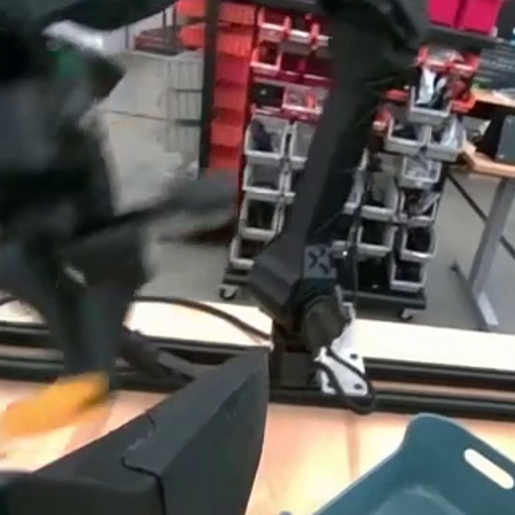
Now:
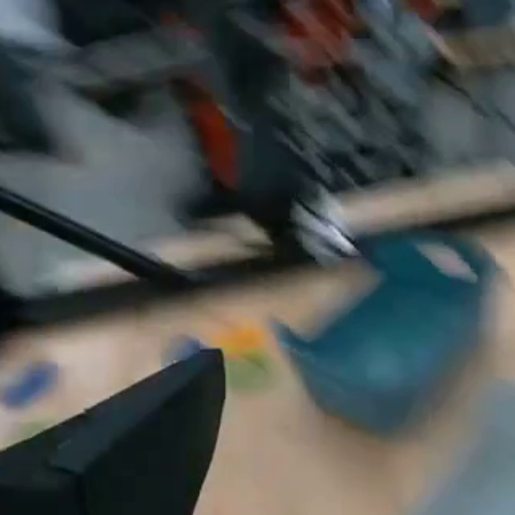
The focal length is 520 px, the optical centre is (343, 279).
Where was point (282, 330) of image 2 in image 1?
out of view
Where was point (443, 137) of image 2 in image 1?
[438, 237]
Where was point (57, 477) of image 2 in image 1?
on the gripper
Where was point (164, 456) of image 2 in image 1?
on the gripper
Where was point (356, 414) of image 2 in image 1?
out of view
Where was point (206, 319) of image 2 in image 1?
hidden
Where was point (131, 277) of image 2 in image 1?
hidden
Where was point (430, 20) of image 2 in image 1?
[469, 132]
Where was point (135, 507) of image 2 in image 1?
on the gripper
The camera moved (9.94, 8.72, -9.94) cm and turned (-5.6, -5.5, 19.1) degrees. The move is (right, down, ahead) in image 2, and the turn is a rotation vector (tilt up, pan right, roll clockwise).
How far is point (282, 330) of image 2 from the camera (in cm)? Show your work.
In image 1: out of view, so can't triangulate
Estimated depth ~ 46.1 cm
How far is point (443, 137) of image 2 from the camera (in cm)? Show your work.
In image 1: (438, 237)
Lens distortion: small
With the camera's turn undone = (438, 237) rotated by (5.6, 5.5, -19.1) degrees = (463, 146)
Parallax in x = 463 - 443 = 20 px
Pixels from centre = 463 - 343 = 120 px
Depth = (focal length * move right - pixels from centre * move ahead) / parallax = (520 * 9.94 - 120 * (-9.94)) / 20 = (5168.8 - (-1192.8)) / 20 = 6361.6 / 20 = 318.1 cm
